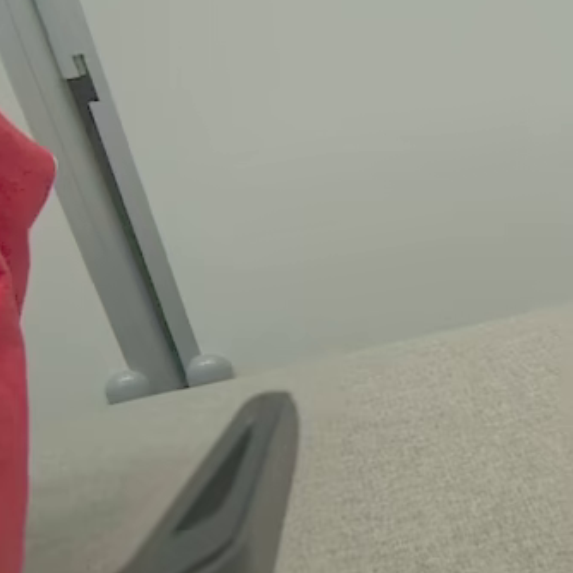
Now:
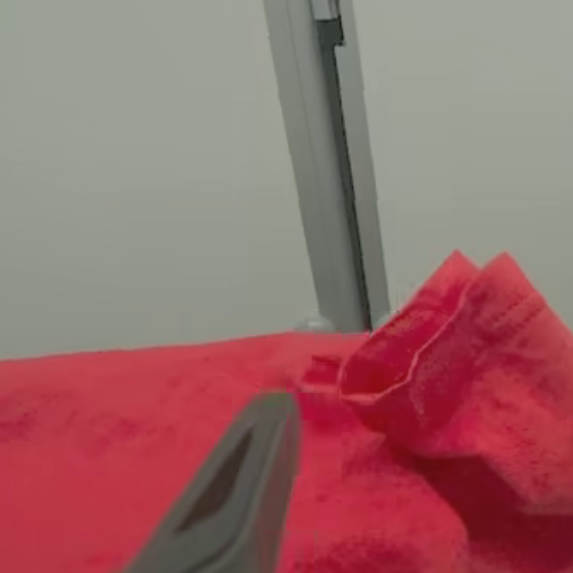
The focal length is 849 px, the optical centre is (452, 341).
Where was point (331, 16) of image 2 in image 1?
[80, 74]
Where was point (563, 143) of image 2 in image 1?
[335, 164]
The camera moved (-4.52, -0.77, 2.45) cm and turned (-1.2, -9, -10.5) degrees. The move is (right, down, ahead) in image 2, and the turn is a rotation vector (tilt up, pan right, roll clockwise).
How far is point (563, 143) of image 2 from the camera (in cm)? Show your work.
In image 1: (335, 164)
Lens distortion: small
Corrected for the turn = (335, 164) rotated by (1.2, 9, 10.5) degrees = (504, 140)
Disparity in x = 504 - 563 = -59 px
Pixels from centre = 504 - 452 = 52 px
Depth = (focal length * move right - pixels from centre * move ahead) / disparity = (849 * (-4.52) - 52 * 2.45) / (-59) = (-3837.48 - 127.4) / (-59) = -3964.88 / (-59) = 67.2 cm
